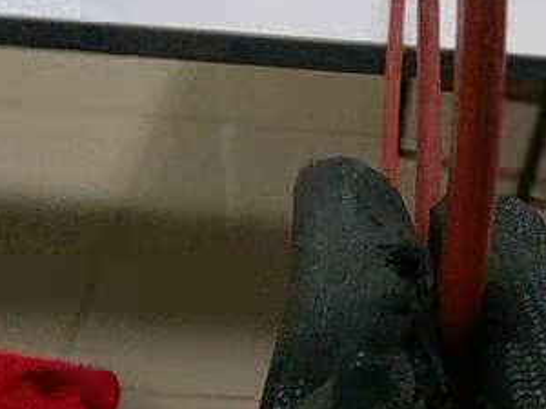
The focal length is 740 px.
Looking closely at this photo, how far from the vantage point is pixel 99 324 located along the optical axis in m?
1.008

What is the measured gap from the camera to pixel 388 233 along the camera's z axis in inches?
2.92

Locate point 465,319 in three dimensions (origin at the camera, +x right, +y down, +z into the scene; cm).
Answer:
(1.8, 1.1, 6.7)

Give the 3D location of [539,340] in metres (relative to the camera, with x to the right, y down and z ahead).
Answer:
(0.023, 0.012, 0.061)

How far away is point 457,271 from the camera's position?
0.067 meters

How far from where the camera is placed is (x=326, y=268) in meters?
0.071

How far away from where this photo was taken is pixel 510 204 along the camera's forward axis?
3.17 inches

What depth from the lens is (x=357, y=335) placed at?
0.204ft

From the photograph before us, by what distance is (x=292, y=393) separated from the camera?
0.203 feet

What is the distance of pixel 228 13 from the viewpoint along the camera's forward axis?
0.981 feet

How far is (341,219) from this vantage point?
0.254 feet

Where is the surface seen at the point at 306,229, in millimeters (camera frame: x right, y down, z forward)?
(4, 3, 79)
